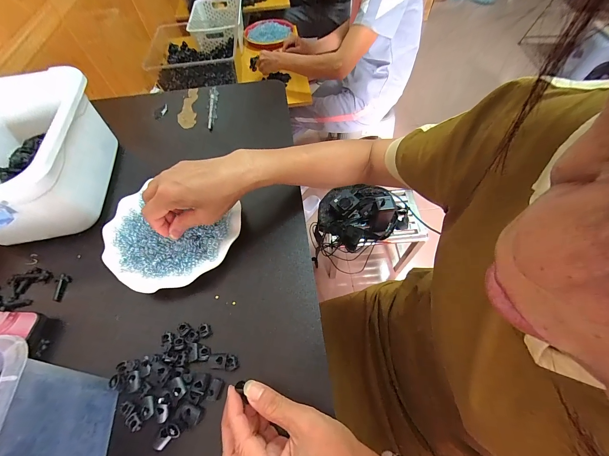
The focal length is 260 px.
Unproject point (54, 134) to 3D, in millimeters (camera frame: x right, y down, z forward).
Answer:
(-311, -117, 320)

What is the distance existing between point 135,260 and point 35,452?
0.616 feet

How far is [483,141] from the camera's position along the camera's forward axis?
23.6 centimetres

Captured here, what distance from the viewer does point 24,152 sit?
41.5 cm

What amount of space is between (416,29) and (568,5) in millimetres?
1379

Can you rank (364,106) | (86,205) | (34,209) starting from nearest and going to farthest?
(34,209) → (86,205) → (364,106)

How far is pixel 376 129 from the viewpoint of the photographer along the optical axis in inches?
43.30

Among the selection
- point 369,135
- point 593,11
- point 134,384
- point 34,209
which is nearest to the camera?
point 134,384

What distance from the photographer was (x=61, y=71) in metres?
0.384

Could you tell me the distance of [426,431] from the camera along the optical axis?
0.382 metres

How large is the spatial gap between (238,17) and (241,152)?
3.826ft

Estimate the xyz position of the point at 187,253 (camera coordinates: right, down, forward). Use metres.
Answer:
(-0.150, 0.033, 0.331)

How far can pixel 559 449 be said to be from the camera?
0.180 m

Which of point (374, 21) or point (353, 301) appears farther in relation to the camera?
point (374, 21)

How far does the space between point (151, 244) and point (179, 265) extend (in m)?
0.047

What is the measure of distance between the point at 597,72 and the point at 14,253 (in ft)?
7.393

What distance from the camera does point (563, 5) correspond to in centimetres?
143.6

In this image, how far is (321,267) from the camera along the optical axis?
1058mm

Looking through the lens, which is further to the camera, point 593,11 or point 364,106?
point 593,11

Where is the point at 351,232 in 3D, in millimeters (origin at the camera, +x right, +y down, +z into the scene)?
(147, 15, 794)

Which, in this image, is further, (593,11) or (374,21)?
(593,11)

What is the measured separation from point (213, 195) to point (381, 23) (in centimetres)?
76.4

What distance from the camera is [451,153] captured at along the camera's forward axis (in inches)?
10.30
